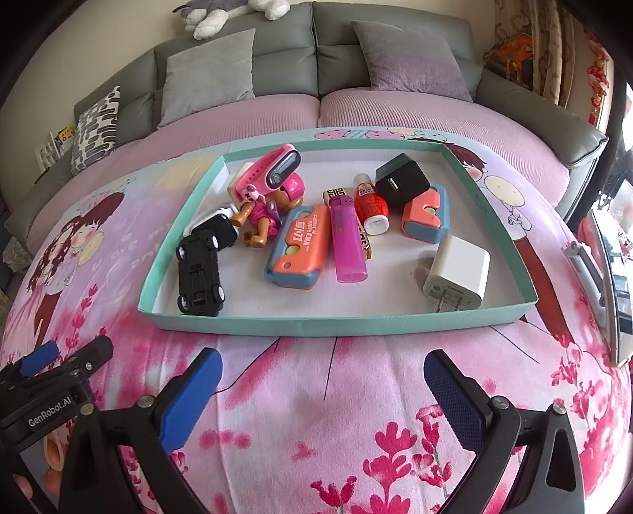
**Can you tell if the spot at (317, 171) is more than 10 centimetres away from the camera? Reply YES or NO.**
YES

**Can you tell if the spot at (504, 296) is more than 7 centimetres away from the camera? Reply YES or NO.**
YES

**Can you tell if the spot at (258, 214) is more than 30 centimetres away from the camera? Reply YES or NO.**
NO

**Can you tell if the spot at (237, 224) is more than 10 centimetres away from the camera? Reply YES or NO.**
YES

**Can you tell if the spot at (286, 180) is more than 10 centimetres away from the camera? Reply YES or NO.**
YES

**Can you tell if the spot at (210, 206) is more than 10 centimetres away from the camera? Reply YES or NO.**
YES

